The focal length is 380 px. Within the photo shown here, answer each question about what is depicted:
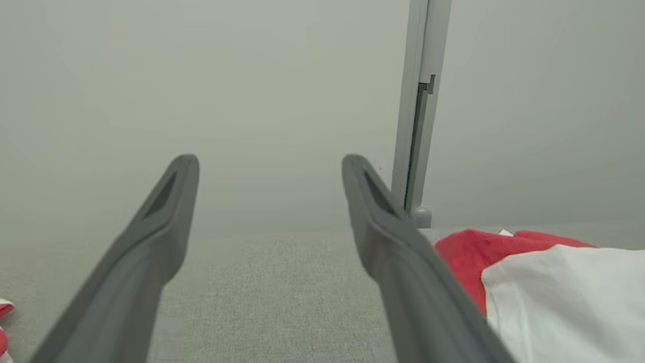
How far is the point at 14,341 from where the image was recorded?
0.278 metres

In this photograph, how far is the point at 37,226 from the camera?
2.265 ft

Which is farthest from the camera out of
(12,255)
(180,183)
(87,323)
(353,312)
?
(12,255)

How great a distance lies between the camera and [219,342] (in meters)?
0.291

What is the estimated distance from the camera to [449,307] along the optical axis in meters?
0.067

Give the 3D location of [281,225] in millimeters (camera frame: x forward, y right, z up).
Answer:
(741, -79, -85)

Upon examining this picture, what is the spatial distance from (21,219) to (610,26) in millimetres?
1134

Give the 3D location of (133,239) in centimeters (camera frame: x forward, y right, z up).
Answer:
(7.3, -3.8, -1.2)

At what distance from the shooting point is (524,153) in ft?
2.434

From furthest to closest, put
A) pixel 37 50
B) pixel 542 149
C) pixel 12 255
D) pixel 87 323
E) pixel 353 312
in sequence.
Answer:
1. pixel 542 149
2. pixel 37 50
3. pixel 12 255
4. pixel 353 312
5. pixel 87 323

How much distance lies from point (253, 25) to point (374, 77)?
0.223 m

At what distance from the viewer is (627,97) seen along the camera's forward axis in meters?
0.715

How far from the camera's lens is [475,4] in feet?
2.020

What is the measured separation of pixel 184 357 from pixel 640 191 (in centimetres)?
91.0

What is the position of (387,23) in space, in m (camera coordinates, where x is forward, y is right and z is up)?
(0.610, 0.109, 0.260)

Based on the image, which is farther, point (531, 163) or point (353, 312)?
point (531, 163)

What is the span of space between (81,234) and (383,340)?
0.658 metres

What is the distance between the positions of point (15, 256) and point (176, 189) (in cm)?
44.6

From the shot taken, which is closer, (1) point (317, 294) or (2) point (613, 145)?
(1) point (317, 294)

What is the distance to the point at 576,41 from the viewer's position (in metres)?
0.661

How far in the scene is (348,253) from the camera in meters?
0.418

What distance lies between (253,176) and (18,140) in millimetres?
433

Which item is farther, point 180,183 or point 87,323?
point 180,183
